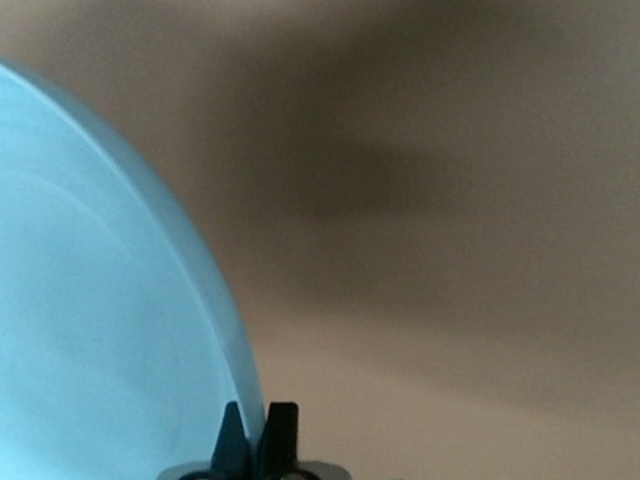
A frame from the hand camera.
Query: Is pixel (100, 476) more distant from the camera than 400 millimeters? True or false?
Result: False.
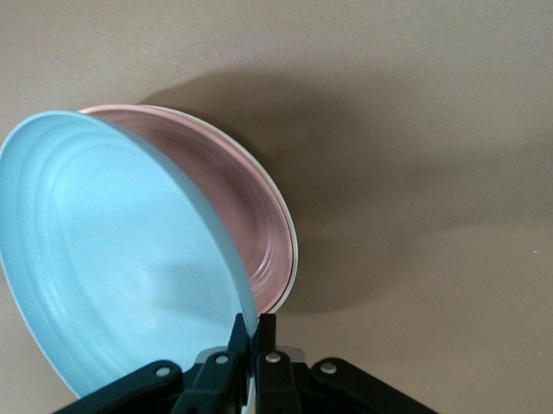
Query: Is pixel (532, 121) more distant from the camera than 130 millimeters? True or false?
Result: True.
